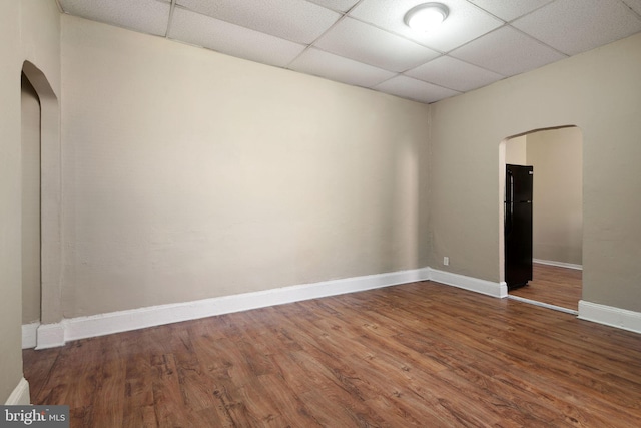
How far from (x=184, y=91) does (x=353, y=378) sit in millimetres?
3070

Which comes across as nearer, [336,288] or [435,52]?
[435,52]

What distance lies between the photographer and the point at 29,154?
8.41 feet

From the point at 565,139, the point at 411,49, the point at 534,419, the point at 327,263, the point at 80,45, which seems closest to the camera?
the point at 534,419

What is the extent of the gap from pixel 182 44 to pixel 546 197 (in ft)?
22.4

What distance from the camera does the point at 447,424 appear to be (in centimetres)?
168

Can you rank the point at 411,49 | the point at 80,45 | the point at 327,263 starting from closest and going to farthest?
the point at 80,45, the point at 411,49, the point at 327,263

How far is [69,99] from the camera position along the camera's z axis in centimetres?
271

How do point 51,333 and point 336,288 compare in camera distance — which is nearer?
point 51,333

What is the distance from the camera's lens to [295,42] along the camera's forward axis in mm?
3150

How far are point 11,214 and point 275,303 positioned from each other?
2.59 metres

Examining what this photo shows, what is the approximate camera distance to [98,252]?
9.29 feet

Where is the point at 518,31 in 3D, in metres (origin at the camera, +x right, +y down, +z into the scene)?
(1.84, -1.70, 2.88)

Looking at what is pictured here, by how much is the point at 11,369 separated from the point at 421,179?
4843 mm

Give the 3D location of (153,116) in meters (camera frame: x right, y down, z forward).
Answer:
(-1.64, -0.96, 3.05)

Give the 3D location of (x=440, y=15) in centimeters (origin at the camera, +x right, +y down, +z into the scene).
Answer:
(101, -167, 261)

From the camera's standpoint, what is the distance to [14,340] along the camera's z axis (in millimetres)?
1614

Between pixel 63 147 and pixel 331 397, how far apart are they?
9.72 ft

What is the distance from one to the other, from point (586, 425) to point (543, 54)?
343 cm

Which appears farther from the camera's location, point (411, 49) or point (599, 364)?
point (411, 49)

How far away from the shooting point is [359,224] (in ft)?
14.4

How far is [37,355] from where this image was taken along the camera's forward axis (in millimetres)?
2428

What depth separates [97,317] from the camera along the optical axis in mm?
2816
